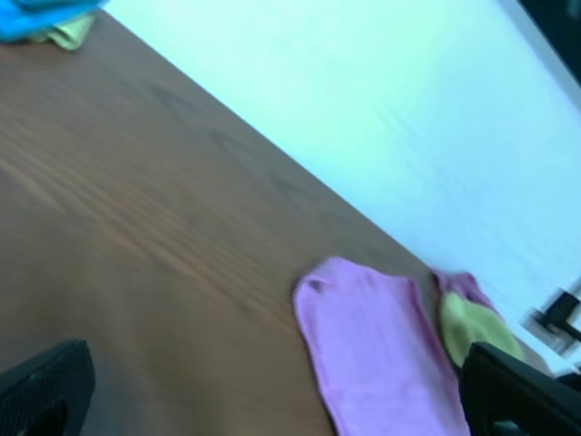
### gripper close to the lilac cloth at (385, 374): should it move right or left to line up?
right

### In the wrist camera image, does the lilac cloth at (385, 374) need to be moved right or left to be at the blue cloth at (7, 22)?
left

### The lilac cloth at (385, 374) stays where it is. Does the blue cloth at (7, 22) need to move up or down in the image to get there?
down

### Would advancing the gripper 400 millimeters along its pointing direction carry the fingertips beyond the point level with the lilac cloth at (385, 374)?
yes

